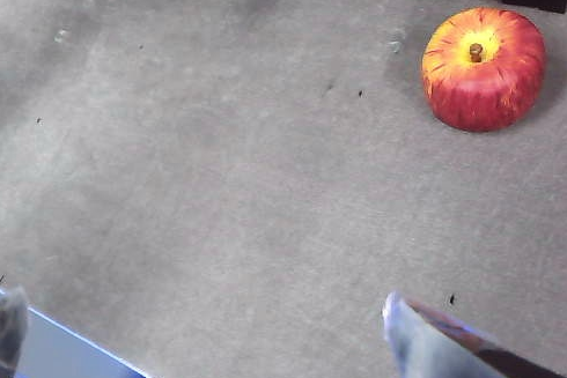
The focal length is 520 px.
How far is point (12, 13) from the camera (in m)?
0.596
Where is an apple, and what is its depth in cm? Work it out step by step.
Position in the image: (481, 67)
Opposite edges: (473, 130), (491, 8)
Size in pixels = sqrt((491 - 473)^2 + (130 - 8)^2) = 123 px
Real size ≈ 7.3 cm
Depth = focal length * real size / size in pixels = 520 * 7.3 / 123 = 30.9 cm
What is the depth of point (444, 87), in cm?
31.6
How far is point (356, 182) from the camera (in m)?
0.371
